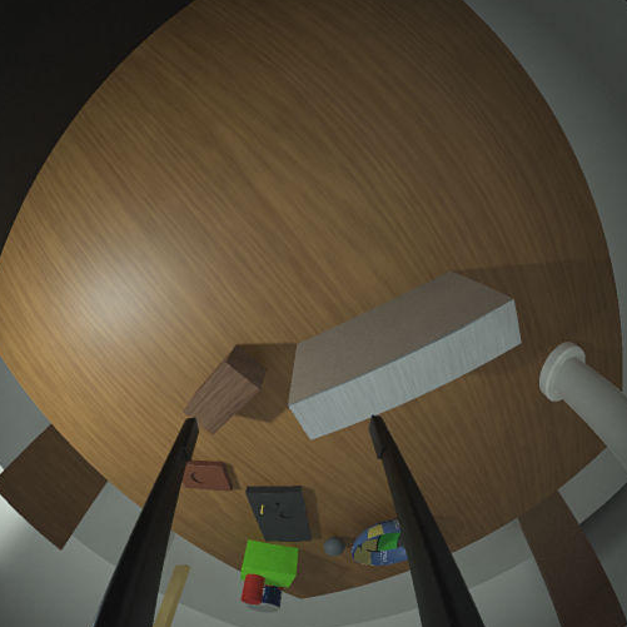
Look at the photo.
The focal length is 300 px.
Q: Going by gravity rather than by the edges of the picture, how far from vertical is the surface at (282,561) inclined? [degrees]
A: around 0 degrees
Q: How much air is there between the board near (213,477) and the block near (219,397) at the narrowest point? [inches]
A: around 4 in
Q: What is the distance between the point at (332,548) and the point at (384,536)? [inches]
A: around 4 in
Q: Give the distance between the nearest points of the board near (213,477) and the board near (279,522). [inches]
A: around 1 in
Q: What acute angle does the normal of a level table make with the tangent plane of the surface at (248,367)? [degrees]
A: around 0 degrees
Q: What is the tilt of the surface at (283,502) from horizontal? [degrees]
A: around 1 degree
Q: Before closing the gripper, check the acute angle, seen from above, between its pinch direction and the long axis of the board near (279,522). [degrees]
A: around 81 degrees
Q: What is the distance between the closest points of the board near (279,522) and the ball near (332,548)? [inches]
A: around 1 in
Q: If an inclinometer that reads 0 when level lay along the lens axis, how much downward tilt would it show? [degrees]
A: around 73 degrees
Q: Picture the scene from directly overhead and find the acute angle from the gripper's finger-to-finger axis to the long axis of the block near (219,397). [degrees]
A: around 49 degrees
